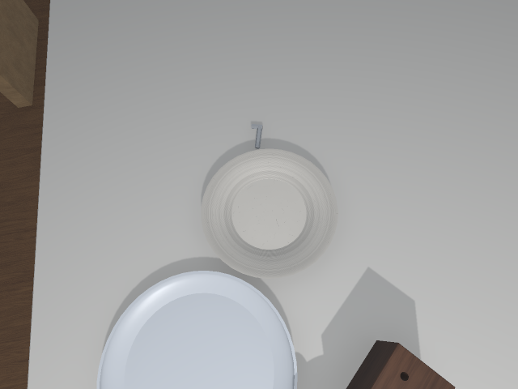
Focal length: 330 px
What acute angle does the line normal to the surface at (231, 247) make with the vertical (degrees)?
About 24 degrees.
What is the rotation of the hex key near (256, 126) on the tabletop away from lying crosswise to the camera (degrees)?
About 84 degrees.
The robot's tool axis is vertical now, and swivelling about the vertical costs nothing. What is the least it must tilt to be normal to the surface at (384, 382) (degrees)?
About 0 degrees.
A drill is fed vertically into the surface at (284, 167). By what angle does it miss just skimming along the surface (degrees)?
About 66 degrees.
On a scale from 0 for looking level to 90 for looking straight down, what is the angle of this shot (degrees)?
About 68 degrees.
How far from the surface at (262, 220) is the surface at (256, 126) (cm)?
About 13 cm.
